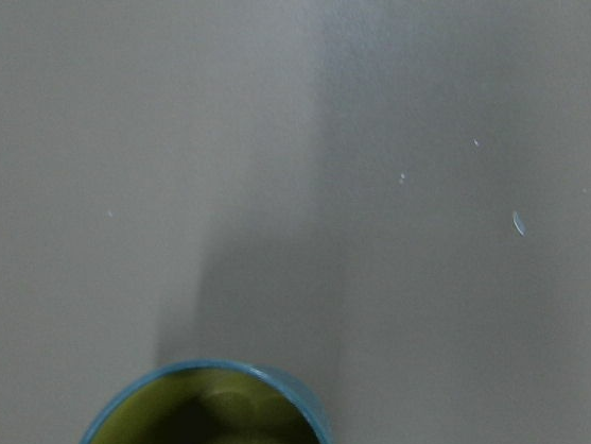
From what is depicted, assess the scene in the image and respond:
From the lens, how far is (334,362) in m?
0.271

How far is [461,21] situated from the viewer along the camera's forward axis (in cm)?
28.9

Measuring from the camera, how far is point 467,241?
0.274 meters

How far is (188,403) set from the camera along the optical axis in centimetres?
24.0

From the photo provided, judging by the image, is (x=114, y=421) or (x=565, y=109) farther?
(x=565, y=109)

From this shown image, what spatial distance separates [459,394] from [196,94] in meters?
0.227

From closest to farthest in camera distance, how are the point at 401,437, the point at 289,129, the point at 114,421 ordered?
the point at 114,421, the point at 401,437, the point at 289,129

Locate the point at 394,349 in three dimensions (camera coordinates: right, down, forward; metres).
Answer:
(0.054, 0.070, 0.270)

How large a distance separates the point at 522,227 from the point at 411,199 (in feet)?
0.205

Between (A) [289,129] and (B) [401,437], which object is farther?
(A) [289,129]

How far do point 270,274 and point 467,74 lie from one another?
6.39 inches

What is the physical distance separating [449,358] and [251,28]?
22.3cm

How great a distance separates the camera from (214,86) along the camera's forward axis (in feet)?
0.969

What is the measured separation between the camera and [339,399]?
26.9 centimetres

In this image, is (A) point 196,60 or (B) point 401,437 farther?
(A) point 196,60

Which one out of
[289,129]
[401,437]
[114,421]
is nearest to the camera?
[114,421]

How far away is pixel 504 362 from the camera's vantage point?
0.265 metres

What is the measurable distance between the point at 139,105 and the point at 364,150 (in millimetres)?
139

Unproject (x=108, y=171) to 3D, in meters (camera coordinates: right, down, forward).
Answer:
(-0.112, -0.030, 0.294)

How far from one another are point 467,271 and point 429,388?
0.067 metres

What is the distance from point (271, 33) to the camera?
0.973ft

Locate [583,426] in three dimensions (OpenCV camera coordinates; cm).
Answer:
(15.1, 10.7, 25.8)

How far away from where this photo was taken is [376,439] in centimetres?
26.5
